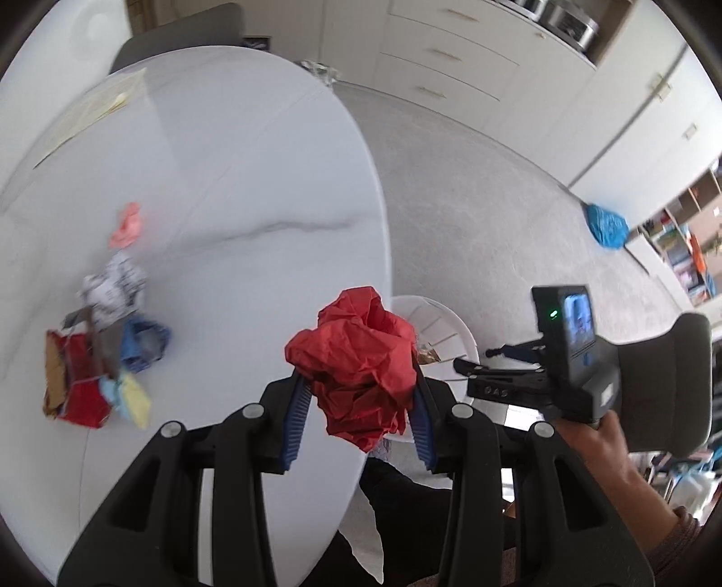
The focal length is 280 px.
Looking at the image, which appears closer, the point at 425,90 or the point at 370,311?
the point at 370,311

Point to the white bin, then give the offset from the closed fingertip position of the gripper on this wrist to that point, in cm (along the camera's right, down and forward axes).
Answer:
(451, 316), offset (17.5, 0.7, 35.3)

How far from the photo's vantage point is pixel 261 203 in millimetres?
254

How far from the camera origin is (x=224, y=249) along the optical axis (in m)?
0.233

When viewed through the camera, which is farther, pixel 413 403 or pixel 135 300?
pixel 135 300

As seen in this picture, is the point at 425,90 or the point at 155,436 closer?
the point at 155,436

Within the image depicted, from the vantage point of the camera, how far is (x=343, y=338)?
102 mm

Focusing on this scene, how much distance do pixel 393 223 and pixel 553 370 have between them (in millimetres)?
1075

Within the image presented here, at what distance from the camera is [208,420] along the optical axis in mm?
182

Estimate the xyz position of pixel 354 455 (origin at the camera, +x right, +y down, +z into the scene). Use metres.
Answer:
(-0.001, 0.126, 0.191)

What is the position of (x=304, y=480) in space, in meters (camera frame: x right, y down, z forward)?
(-0.039, 0.145, 0.179)

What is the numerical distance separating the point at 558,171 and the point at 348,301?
2.159 meters

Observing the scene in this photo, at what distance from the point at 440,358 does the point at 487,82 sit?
1646 millimetres

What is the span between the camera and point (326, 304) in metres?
0.229

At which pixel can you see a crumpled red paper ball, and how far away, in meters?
[359,361], 0.096 meters

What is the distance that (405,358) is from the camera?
10.0 cm

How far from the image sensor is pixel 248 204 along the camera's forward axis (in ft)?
0.827

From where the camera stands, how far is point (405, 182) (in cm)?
128.3

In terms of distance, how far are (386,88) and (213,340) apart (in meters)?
1.937
